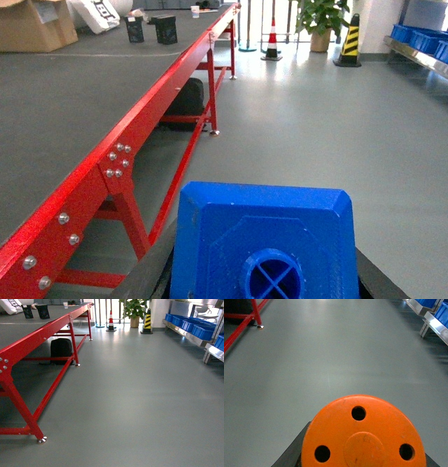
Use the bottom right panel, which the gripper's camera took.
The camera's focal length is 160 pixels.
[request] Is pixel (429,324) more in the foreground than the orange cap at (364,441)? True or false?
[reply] false
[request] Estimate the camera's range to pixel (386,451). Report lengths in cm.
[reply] Looks like 6.7 centimetres.
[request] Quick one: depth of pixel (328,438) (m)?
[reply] Depth: 0.068 metres.
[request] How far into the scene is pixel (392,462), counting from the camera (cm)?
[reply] It's about 6.6 centimetres away.
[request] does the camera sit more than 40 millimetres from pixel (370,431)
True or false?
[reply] true
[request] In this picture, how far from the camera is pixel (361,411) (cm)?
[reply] 7.0 centimetres, roughly.
